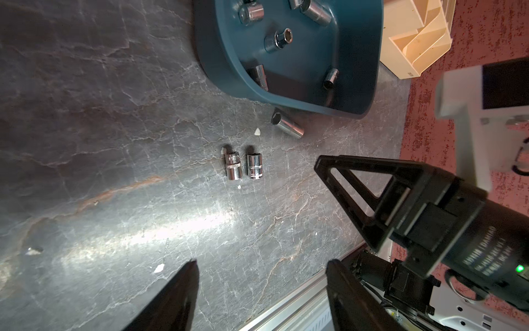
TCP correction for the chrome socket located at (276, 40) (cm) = right by 1.5 / up by 10.8
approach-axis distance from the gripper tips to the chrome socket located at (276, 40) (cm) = 16.4
